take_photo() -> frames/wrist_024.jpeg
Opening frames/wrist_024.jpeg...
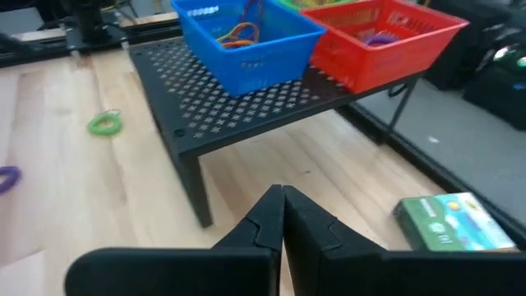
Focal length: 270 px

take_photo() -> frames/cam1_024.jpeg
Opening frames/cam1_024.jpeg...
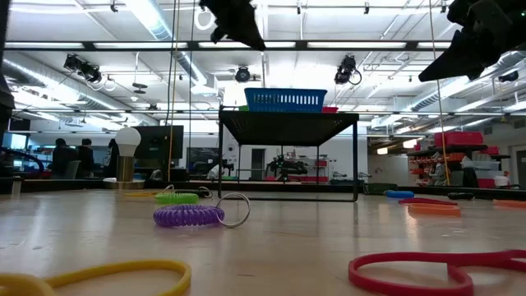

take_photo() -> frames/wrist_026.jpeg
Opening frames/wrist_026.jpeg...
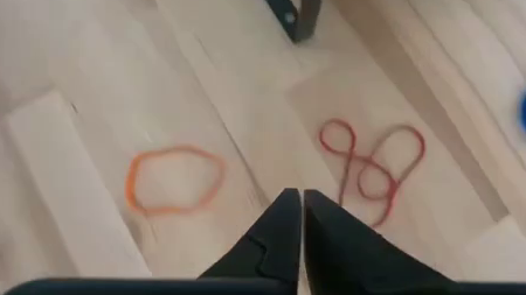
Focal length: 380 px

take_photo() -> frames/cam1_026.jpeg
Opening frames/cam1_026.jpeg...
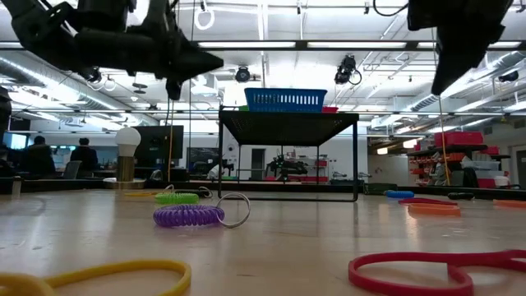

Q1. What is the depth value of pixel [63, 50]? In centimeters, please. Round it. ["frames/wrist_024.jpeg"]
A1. Around 59 cm.

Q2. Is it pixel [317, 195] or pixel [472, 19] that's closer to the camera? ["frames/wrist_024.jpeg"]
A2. That would be pixel [317, 195].

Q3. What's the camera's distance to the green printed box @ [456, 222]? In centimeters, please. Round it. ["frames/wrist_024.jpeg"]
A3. Roughly 30 cm from the viewpoint.

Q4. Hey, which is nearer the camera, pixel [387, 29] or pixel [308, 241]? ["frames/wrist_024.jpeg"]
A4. Pixel [308, 241] is closest.

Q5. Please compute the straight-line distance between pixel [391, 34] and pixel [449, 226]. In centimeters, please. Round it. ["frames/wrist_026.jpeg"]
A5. 14 cm or so.

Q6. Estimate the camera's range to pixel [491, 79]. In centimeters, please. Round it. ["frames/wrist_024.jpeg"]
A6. 189 cm from the camera.

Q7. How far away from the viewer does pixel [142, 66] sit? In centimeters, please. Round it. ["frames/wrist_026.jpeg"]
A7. About 27 cm.

